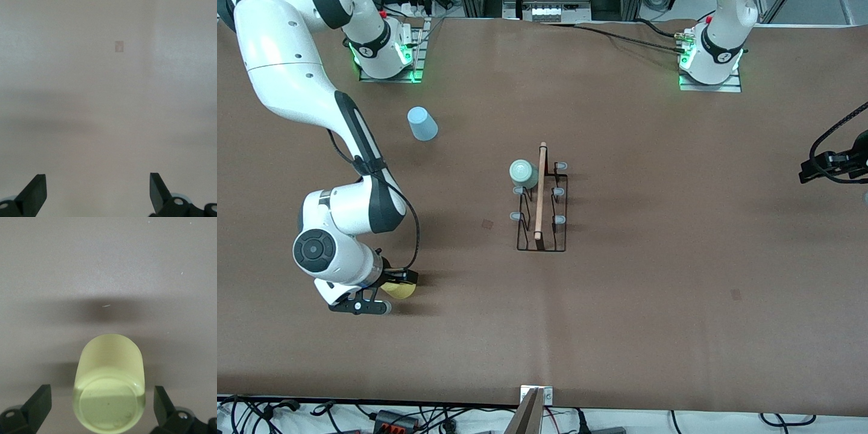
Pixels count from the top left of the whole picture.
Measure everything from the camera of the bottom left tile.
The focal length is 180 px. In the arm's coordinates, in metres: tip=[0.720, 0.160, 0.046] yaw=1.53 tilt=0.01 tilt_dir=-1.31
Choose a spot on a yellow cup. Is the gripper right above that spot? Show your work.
Yellow cup: pixel (109, 391)
Going straight down, the gripper lands at: (104, 389)
Error right in the picture ≈ 0.005 m
Error up in the picture ≈ 0.017 m
Picture right, in the arm's axes = (cos(yaw), sin(yaw)) = (cos(1.53), sin(1.53)) = (0.041, 0.999)
Picture up, in the arm's axes = (-sin(yaw), cos(yaw)) = (-0.999, 0.041)
Move = error right × picture right + error up × picture up = 0.005 × (0.041, 0.999) + 0.017 × (-0.999, 0.041) = (-0.017, 0.006) m
Target = tip + move = (0.720, 0.160) + (-0.017, 0.006) = (0.703, 0.166) m
Distance to move = √((-0.017)² + 0.006²) = 0.018 m
Lined up (within 0.02 m)? 0.018 < 0.02, so yes
